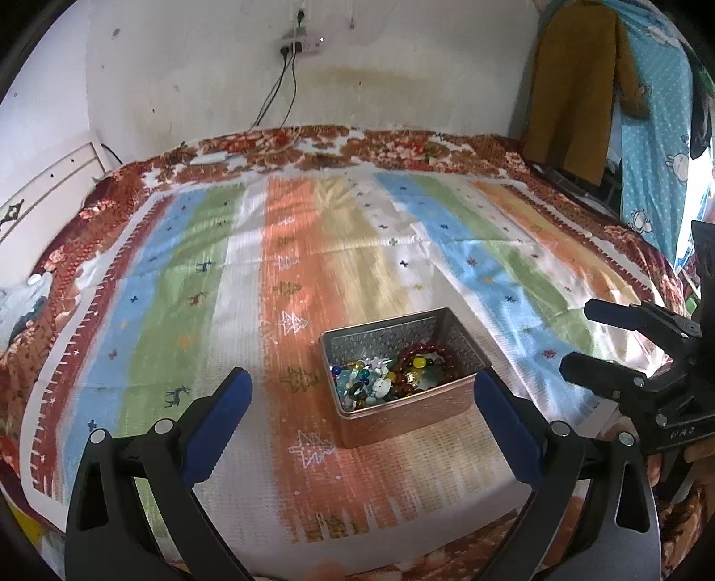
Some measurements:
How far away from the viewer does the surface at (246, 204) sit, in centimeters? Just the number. 58.4
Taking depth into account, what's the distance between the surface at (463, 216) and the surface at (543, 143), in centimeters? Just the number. 85.9
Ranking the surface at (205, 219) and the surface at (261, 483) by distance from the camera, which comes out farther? surface at (205, 219)
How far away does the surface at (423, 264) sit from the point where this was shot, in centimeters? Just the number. 45.6
